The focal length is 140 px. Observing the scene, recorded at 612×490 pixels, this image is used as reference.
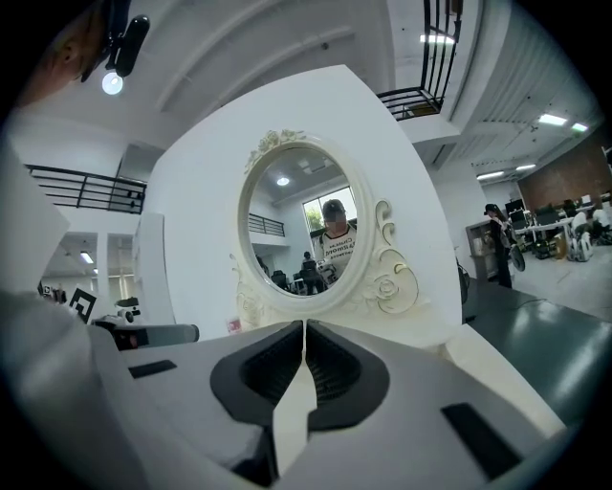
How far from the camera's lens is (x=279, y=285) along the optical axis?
54.0cm

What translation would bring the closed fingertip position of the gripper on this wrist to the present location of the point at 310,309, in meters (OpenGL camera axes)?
(0.016, -0.141, -0.318)

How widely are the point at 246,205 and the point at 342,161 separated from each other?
436 millimetres

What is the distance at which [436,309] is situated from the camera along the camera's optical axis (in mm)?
298

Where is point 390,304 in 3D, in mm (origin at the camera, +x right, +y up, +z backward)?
(222, -155, -339)

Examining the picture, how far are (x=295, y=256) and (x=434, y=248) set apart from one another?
0.451 metres

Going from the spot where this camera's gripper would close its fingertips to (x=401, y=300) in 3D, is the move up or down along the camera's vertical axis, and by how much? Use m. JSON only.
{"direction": "down", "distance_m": 0.087}

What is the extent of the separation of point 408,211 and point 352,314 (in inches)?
13.33

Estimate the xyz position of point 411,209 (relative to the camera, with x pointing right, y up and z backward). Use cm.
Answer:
(29.8, 10.8, -35.3)

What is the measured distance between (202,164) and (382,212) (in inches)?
45.02

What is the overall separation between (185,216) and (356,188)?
44.03 inches

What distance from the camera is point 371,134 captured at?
398 millimetres

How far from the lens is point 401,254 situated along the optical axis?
0.336 metres

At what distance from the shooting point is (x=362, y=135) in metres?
0.407

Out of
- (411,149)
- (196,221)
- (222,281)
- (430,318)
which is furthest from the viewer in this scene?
(196,221)

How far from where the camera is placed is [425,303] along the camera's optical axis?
0.988 ft

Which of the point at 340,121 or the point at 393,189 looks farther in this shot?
the point at 340,121

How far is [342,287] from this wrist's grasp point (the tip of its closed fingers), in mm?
306

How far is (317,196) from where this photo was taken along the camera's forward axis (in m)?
0.502

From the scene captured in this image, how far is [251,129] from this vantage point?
1.947 ft

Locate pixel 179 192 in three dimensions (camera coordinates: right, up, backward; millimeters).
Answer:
(-1112, 470, -964)

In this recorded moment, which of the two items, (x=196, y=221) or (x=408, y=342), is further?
(x=196, y=221)

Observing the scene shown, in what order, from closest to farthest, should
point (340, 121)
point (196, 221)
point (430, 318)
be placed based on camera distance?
point (430, 318) → point (340, 121) → point (196, 221)

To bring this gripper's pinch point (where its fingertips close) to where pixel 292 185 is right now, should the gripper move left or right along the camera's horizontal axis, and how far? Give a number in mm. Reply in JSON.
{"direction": "left", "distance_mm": 54}

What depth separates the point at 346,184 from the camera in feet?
1.430

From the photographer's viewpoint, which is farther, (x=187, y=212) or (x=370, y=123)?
(x=187, y=212)

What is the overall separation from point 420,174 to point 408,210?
5.14 inches
